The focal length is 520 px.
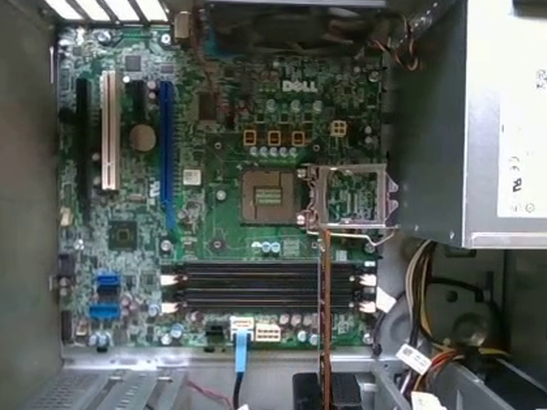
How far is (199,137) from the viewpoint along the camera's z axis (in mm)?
395

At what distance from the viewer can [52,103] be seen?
0.389m

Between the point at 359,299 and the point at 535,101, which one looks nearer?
the point at 535,101

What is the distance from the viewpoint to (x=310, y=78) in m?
0.398

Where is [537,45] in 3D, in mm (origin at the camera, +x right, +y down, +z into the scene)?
(132, -80, 259)

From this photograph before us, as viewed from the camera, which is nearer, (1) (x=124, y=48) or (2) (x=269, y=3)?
(2) (x=269, y=3)

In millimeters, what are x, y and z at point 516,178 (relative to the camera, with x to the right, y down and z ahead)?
(123, -13, 260)

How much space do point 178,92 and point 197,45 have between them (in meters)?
0.038

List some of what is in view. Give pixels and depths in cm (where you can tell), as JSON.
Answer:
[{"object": "blue cable", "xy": [239, 353]}, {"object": "grey power supply", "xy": [529, 137], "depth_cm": 26.0}, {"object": "processor socket", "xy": [353, 195], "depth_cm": 39.8}]

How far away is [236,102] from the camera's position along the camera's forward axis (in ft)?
1.299

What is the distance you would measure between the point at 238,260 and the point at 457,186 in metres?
0.183

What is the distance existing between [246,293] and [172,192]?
94 millimetres

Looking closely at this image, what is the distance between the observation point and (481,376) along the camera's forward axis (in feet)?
1.096

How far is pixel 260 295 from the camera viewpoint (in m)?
0.392

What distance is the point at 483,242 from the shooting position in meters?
0.259

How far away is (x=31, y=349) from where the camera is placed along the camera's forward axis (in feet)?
1.127

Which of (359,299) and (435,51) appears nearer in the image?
(435,51)

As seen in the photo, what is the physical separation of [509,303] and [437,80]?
0.664ft
